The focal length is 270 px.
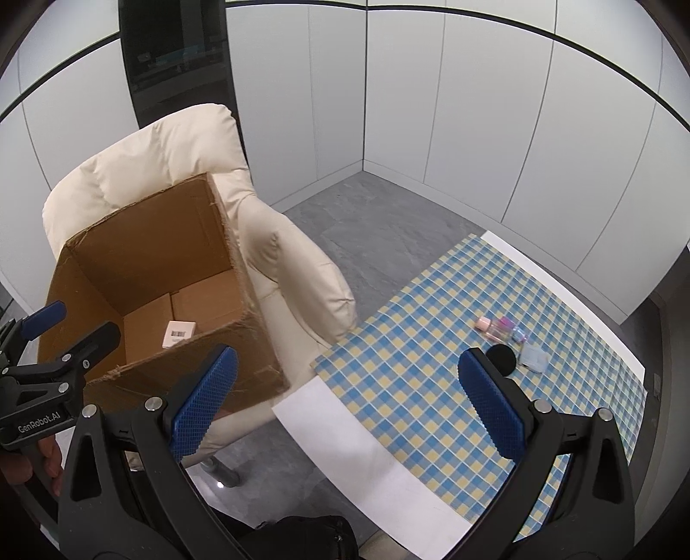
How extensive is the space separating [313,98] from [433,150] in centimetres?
70.5

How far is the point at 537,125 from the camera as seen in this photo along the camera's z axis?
2.344ft

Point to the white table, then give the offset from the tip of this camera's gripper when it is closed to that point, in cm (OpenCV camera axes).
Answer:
(345, 431), offset (0.5, 16.5, 16.3)

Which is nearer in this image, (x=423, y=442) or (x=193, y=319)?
(x=423, y=442)

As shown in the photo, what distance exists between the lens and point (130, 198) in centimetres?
40.1

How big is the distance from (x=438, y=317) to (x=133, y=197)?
0.631 m

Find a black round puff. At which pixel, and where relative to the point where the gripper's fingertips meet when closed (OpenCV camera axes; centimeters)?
(501,359), offset (24.4, 9.5, 20.3)

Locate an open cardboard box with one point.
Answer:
(242, 353)

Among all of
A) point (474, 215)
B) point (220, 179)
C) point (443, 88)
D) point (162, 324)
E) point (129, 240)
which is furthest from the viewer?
point (474, 215)

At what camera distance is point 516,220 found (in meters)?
1.058

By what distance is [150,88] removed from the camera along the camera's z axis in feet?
1.637

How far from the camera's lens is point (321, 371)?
0.348 m

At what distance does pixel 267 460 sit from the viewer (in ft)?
2.020

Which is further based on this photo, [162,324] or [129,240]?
[162,324]

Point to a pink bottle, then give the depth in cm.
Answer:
(496, 324), 37.5 cm

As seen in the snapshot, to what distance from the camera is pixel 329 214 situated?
1.356 metres

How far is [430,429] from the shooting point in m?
0.283

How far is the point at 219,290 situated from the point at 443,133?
1.276 m

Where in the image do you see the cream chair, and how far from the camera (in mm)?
[302,259], 400 mm

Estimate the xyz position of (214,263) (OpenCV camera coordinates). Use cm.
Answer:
(-23.8, -1.9, 46.0)

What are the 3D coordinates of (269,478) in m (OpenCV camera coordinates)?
(-0.209, 0.605, 0.578)

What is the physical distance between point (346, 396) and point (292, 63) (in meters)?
1.350

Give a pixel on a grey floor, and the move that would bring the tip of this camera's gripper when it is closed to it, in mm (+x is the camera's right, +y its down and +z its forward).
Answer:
[380, 207], offset (211, -391, 1253)
